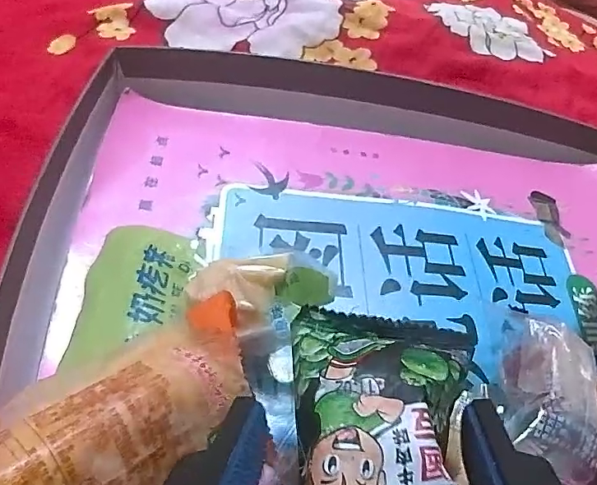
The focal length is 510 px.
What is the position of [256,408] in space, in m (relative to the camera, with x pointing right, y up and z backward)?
(-0.010, -0.036, -0.107)

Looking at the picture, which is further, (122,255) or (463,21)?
(463,21)

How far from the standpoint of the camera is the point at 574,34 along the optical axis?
421 mm

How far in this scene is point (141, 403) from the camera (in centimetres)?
11.0

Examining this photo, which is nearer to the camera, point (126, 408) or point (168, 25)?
point (126, 408)

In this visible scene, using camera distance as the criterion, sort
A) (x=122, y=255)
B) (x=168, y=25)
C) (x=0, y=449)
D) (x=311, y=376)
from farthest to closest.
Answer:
1. (x=168, y=25)
2. (x=122, y=255)
3. (x=311, y=376)
4. (x=0, y=449)

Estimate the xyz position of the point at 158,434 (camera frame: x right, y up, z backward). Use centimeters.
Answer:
(-3.4, -4.4, -11.0)

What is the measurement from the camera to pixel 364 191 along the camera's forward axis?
230mm

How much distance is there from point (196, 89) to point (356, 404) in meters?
0.19

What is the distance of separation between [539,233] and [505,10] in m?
0.26

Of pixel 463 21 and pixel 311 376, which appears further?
pixel 463 21

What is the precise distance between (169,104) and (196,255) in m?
0.09

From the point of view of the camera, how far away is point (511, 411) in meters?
0.14

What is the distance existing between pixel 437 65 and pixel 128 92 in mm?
195

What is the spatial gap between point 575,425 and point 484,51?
27.8cm

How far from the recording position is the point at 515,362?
15.4cm

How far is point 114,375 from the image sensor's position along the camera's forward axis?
114mm

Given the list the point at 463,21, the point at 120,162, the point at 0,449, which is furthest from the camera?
the point at 463,21

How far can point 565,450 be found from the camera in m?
0.13

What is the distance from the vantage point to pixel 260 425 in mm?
107

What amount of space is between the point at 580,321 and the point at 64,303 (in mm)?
216

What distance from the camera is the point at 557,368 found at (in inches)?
5.45

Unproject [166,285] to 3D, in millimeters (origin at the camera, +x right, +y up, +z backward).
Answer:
(-45, -14, -167)
